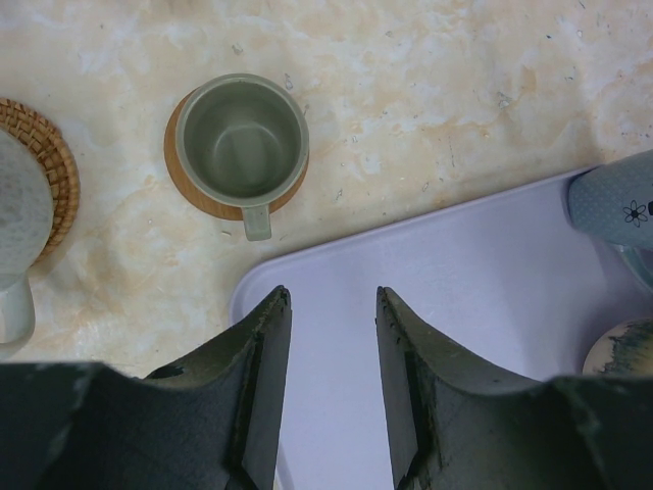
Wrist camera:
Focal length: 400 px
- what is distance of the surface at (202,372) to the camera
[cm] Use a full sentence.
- The surface at (202,372) sits 7.4 cm from the camera.
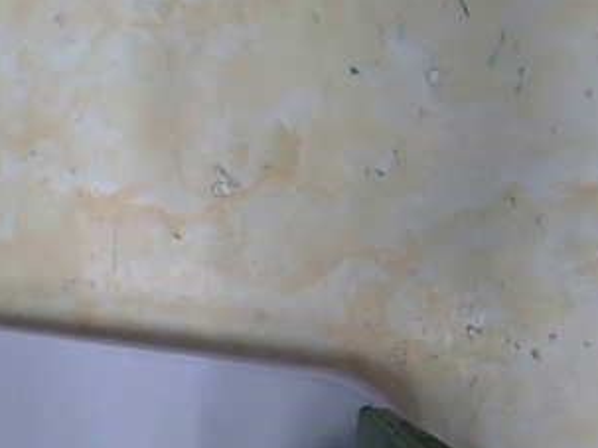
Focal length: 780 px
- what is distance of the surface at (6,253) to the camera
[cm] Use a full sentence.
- The surface at (6,253) sits 33.1 cm from the camera.
